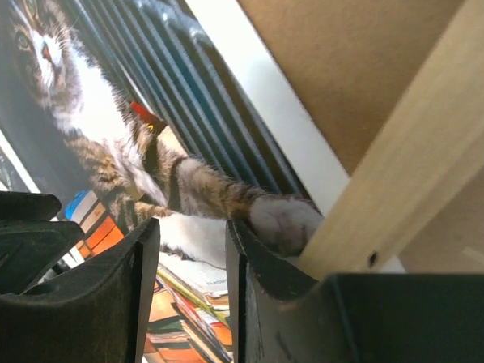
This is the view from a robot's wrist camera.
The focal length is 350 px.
Say whether the arm needs to shift left or right to align with the wood strip near (478, 91). -> right
